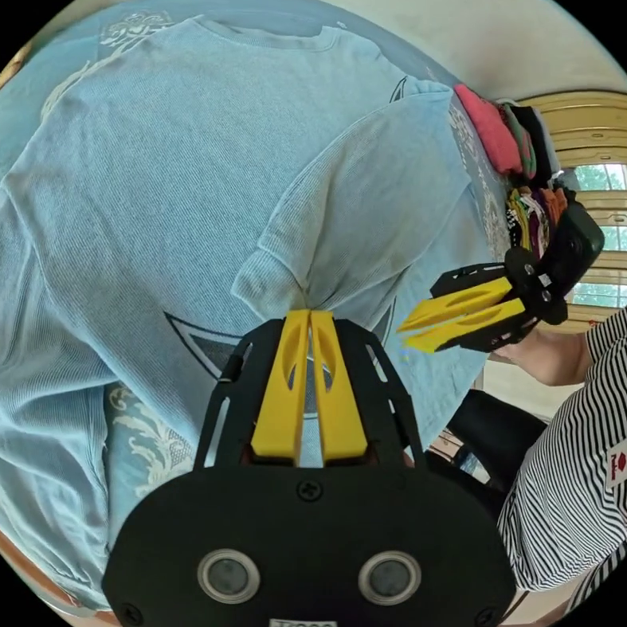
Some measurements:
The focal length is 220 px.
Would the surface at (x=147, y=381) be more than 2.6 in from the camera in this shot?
Yes
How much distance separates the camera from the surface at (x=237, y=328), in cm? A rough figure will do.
Approximately 22 cm
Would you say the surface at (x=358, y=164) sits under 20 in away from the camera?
Yes
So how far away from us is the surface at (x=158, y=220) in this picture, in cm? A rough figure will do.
Approximately 17 cm
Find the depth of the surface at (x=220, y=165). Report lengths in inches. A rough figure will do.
Approximately 8 in
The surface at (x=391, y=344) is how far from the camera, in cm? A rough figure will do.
Approximately 35 cm
